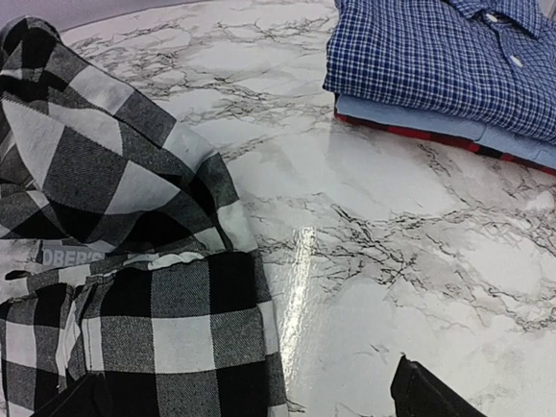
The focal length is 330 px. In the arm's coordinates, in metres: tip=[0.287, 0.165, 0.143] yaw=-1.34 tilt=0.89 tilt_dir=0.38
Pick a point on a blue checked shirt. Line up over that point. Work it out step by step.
Blue checked shirt: pixel (472, 60)
Spot straight below the gripper: (278, 379)
Gap right in the image: about 0.169 m
Gap up in the image: about 0.195 m
Image right, in the arm's axes = (cos(yaw), sin(yaw)) = (cos(-1.34), sin(-1.34)) = (0.229, -0.973)
Image up, in the arm's axes = (-sin(yaw), cos(yaw)) = (0.973, 0.229)
Move = gap right * image right + gap up * image up = 0.169 * (0.229, -0.973) + 0.195 * (0.973, 0.229) = (0.228, -0.120) m
New position = tip + move = (0.287, 0.165) + (0.228, -0.120) = (0.515, 0.045) m
Length of the move = sqrt(0.228^2 + (-0.120)^2) = 0.258 m
Lined up to begin with (within 0.02 m)? 0.258 >= 0.02, so no
